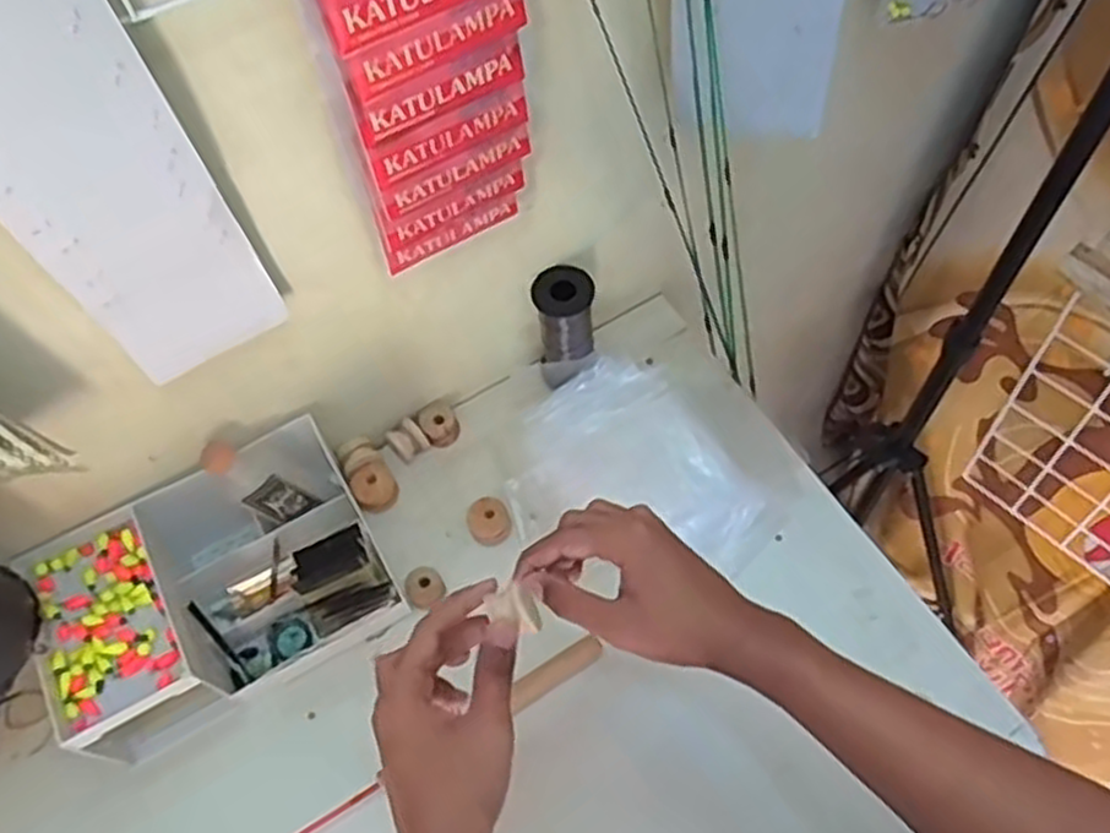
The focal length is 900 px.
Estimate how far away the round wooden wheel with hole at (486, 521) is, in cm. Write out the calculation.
Opposite edges: (487, 496), (487, 546)
Actual span ≈ 4.0 cm
Span in pixels = 546 − 496 = 50 px
Distance from the camera = focal length × actual span / span in pixels = 900 × 4.0 / 50 = 72.0 cm
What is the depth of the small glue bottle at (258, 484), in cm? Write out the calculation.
Opposite edges: (213, 437), (304, 514)
Actual span ≈ 8.9 cm
Span in pixels = √((304 − 213)² + (514 − 437)²) = 119 px
Distance from the camera = focal length × actual span / span in pixels = 900 × 8.9 / 119 = 67.3 cm
